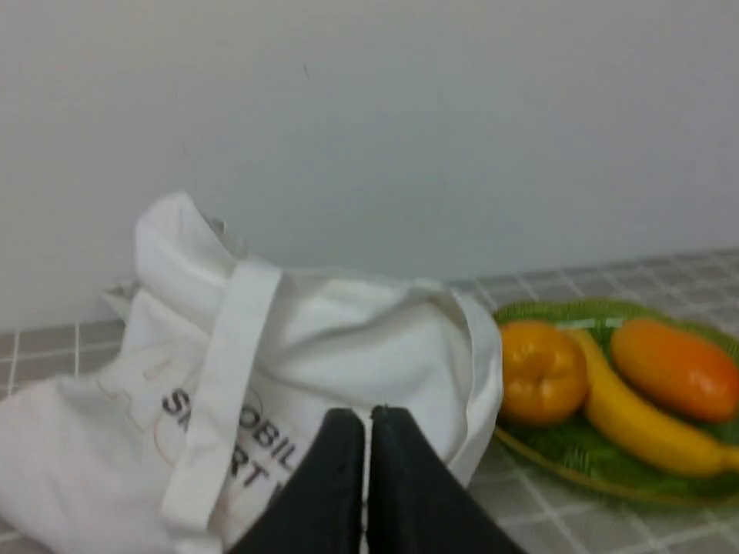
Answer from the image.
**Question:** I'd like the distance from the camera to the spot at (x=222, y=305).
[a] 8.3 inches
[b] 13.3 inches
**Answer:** [b] 13.3 inches

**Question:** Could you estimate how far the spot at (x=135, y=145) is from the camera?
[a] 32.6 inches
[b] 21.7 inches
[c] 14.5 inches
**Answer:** [b] 21.7 inches

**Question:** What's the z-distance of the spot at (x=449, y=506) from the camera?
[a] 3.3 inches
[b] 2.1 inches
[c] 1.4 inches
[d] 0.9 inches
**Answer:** [a] 3.3 inches

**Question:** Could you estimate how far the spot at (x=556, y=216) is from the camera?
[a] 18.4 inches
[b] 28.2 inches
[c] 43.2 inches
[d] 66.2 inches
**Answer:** [b] 28.2 inches

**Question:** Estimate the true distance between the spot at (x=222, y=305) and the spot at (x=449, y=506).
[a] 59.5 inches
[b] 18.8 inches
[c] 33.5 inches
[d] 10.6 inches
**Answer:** [d] 10.6 inches

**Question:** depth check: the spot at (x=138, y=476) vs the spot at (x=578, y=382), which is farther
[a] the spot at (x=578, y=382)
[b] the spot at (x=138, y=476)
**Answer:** [a] the spot at (x=578, y=382)

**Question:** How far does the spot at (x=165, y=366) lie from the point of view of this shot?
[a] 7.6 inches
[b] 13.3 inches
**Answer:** [b] 13.3 inches

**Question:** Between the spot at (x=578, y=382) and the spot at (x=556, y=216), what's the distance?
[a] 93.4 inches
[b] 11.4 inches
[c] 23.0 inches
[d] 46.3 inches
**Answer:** [b] 11.4 inches

